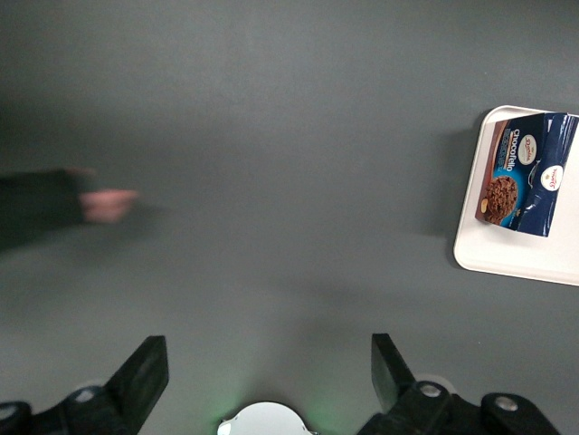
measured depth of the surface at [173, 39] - 20.9 inches.
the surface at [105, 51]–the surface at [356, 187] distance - 17.5 inches.
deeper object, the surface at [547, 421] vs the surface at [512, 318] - The surface at [512, 318].
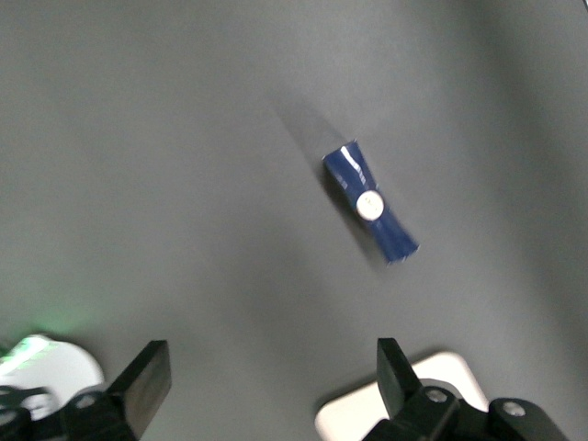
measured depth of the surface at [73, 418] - 3.8 inches.
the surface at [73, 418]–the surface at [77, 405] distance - 0.3 inches.
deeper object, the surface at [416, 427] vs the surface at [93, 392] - The surface at [93, 392].
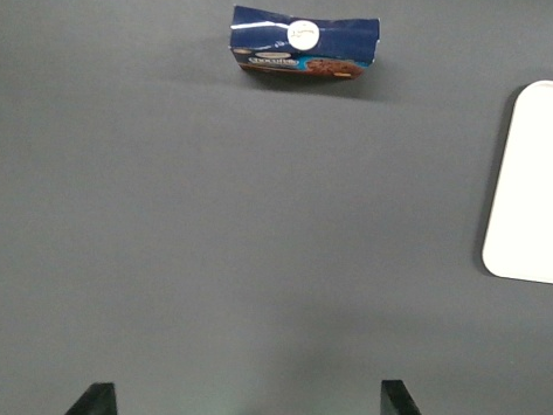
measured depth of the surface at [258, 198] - 23.4 inches.
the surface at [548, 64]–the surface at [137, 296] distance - 23.9 inches.
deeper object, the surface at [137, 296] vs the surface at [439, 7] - The surface at [137, 296].
